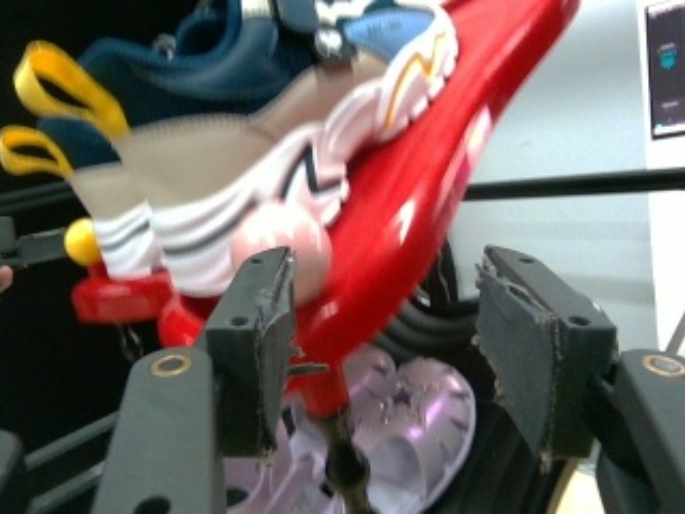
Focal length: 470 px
**In this image, which is closer: the pink ball near (279, 225) or the spot at (324, 189)?**
That's the pink ball near (279, 225).

**Could you estimate how far the spot at (641, 56) is from the camera? Report lengths in inches.**
I'd say 50.6 in.

**How far is the pink ball near (279, 225) away from the spot at (324, 189)? Report lengths in inches.**
Just about 2.5 in.

**Which has the lower depth value, the spot at (546, 202) or the spot at (279, 108)?**
The spot at (279, 108).

**Which would the camera see as farther away: the spot at (512, 159) or the spot at (516, 86)?**
The spot at (512, 159).

**Estimate depth: the spot at (242, 448). Report lengths in inches.**
The depth is 3.0 in.

**What's the distance between the spot at (512, 159) and the spot at (242, 448)? Report lengths in inches.**
~67.1 in

